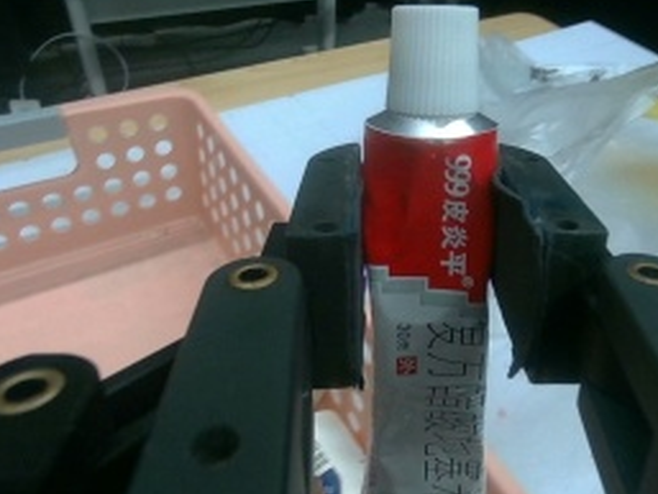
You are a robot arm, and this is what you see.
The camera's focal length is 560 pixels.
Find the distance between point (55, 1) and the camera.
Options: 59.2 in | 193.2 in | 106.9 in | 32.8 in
59.2 in
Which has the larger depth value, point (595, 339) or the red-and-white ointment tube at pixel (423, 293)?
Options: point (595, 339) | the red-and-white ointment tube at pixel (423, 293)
the red-and-white ointment tube at pixel (423, 293)
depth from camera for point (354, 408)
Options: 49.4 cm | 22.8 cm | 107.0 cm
22.8 cm
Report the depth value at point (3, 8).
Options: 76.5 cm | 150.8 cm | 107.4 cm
150.8 cm
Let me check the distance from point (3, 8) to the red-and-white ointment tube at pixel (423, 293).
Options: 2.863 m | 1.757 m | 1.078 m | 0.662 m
1.757 m
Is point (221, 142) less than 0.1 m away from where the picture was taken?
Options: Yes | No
No
